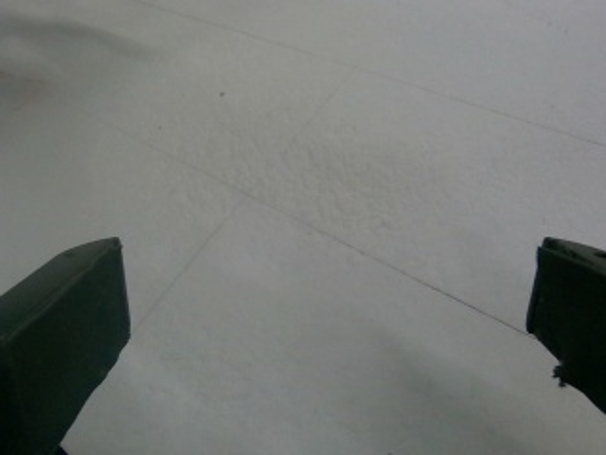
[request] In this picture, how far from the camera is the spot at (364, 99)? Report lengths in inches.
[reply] 8 in
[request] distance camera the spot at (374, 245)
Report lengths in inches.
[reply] 6 in
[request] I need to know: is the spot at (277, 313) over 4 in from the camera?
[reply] yes
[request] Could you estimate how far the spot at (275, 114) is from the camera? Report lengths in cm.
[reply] 20 cm
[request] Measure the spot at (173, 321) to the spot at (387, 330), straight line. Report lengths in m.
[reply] 0.08 m
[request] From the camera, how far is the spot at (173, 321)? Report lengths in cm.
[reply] 15 cm
